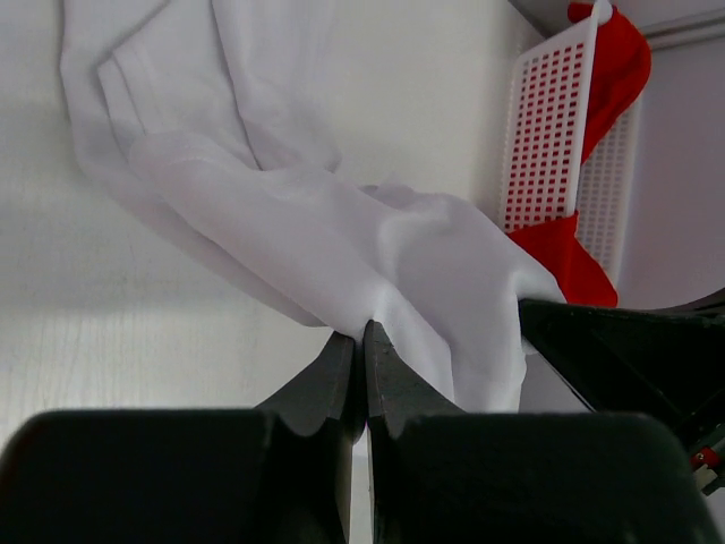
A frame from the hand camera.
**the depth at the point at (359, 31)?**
The z-distance from the camera to the point at (359, 31) is 14.4 inches.

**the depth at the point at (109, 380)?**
The z-distance from the camera to the point at (109, 380) is 10.1 inches.

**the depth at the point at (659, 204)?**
The z-distance from the camera to the point at (659, 204) is 25.6 inches.

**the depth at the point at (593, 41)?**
The z-distance from the camera to the point at (593, 41) is 18.6 inches.

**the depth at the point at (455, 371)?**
The z-distance from the camera to the point at (455, 371) is 7.4 inches.

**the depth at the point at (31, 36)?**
The z-distance from the camera to the point at (31, 36) is 8.4 inches.

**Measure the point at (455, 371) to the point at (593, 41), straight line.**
Measured in 3D, the distance from the point at (455, 371) to the point at (593, 41) is 18.0 inches.

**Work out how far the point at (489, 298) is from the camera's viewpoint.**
The range from the camera to the point at (489, 298) is 7.6 inches.

